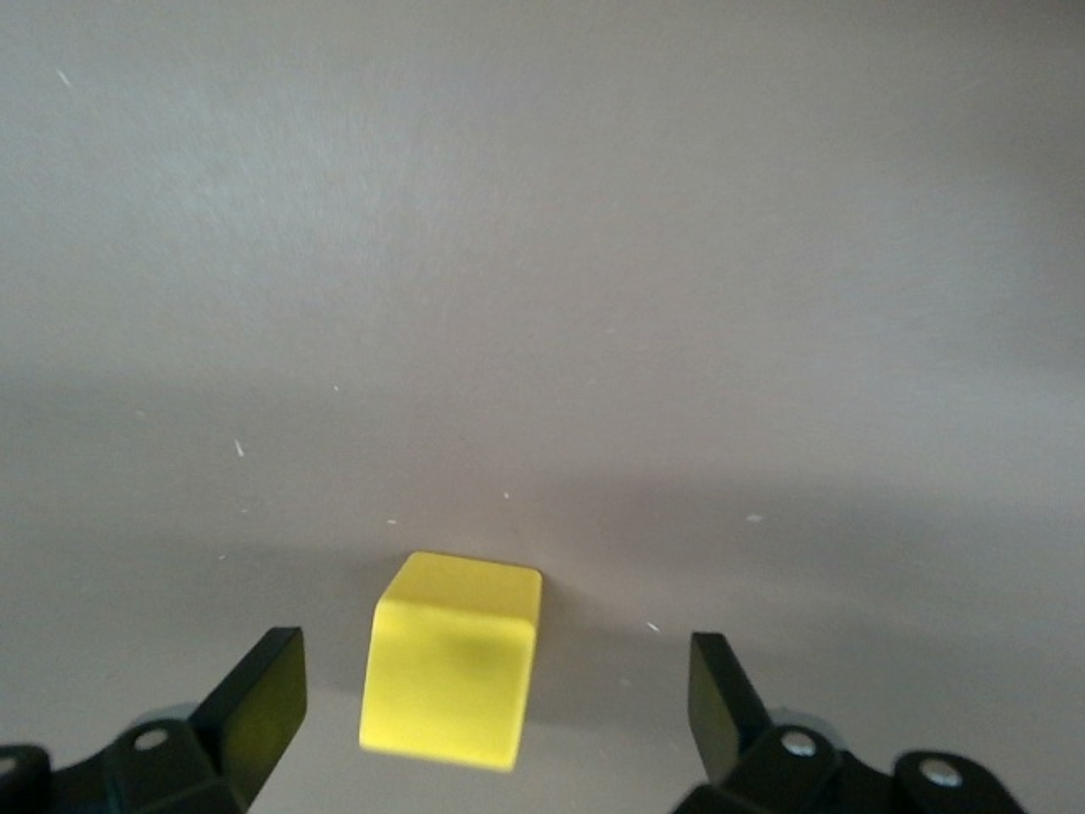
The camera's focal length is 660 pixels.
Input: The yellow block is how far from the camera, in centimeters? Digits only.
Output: 20.4
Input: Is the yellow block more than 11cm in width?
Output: no
